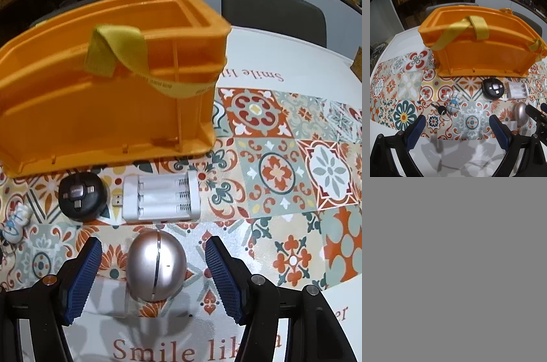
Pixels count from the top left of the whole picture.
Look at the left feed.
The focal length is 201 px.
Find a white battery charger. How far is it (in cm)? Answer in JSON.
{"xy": [161, 197], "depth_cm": 20.1}
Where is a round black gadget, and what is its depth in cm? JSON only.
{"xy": [82, 195], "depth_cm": 19.1}
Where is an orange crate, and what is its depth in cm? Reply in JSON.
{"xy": [85, 108], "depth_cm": 15.4}
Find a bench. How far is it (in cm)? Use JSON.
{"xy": [263, 53], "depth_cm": 30.2}
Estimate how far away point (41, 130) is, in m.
0.175
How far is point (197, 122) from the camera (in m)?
0.187
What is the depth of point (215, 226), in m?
0.188
